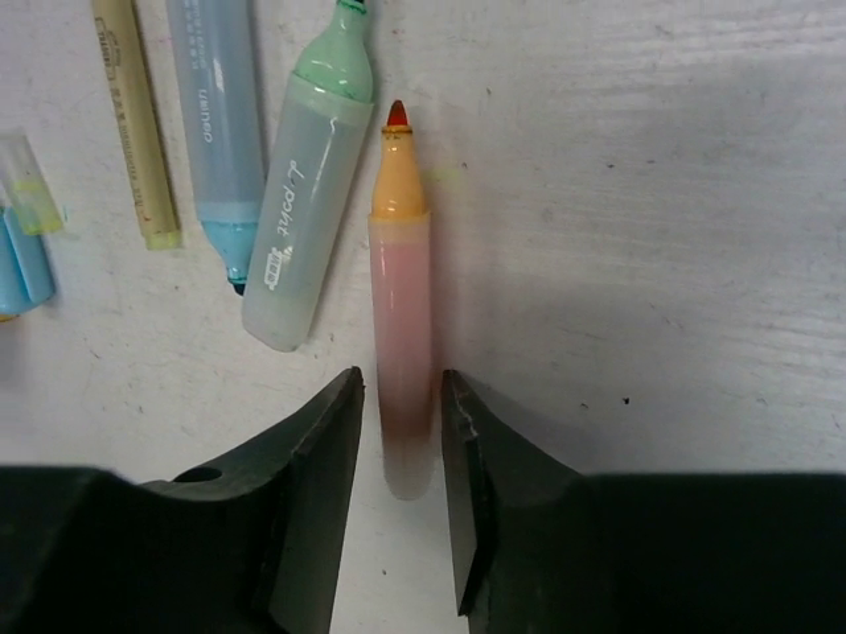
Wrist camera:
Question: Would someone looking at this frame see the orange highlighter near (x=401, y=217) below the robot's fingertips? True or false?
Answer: False.

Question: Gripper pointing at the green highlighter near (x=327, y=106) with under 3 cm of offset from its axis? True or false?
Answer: False

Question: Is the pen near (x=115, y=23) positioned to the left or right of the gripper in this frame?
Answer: Pretty sure it's left.

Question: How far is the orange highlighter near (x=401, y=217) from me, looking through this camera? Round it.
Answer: It's roughly 12 cm from the lens.

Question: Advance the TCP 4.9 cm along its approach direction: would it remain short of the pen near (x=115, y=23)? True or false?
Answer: True

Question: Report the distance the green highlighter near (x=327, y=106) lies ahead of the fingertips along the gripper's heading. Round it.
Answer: Looks like 4 cm.

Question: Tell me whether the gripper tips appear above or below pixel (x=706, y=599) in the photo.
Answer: The gripper tips appear above pixel (x=706, y=599) in the photo.

